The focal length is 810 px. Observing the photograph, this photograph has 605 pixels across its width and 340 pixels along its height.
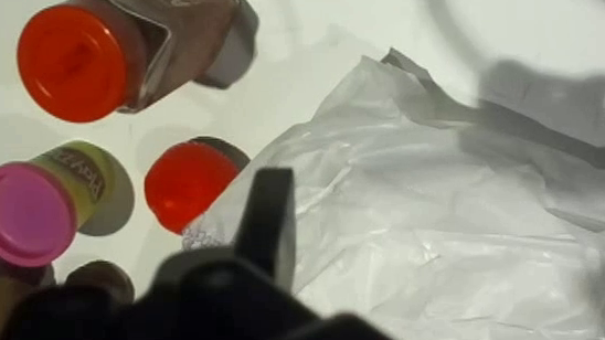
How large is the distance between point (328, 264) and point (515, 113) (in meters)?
0.12

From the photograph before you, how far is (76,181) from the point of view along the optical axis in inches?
15.69

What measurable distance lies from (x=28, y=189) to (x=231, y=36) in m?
0.12

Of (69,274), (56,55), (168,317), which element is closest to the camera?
(168,317)

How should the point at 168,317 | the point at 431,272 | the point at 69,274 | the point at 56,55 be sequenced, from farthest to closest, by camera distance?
the point at 69,274, the point at 431,272, the point at 56,55, the point at 168,317

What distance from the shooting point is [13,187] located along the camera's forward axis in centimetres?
39.0

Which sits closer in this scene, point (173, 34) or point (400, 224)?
point (173, 34)

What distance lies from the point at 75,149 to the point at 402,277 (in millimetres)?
177

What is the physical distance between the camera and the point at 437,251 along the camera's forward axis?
0.39 meters

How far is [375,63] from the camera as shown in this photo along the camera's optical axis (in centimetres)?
35.8

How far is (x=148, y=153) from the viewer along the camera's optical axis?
0.43 metres

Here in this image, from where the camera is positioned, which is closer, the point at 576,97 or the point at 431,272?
the point at 576,97

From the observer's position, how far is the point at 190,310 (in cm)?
11.4

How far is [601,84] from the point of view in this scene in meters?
0.35

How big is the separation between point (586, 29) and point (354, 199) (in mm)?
128

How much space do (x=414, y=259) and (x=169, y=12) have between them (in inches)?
6.69

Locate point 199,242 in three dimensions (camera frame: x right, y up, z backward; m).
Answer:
(-0.046, -0.032, -0.375)

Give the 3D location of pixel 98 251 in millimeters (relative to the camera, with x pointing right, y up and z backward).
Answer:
(-110, -43, -458)

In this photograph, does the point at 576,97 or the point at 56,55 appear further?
the point at 576,97

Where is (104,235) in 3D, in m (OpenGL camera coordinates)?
(-0.106, -0.035, -0.452)

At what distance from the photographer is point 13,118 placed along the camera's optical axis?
0.44 m

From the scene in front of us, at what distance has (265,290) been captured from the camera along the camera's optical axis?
0.12 m
